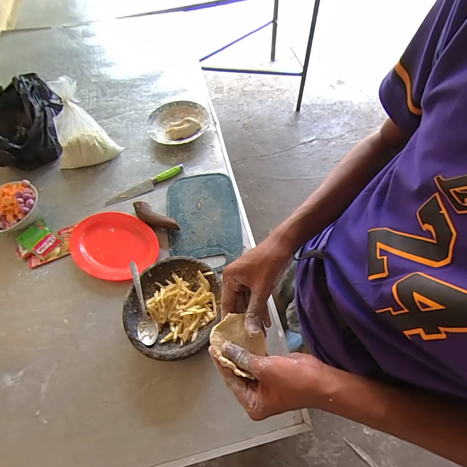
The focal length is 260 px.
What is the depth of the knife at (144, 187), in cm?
73.4
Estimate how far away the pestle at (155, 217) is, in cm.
66.4
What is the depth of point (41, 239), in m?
0.646
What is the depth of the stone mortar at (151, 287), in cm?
54.2
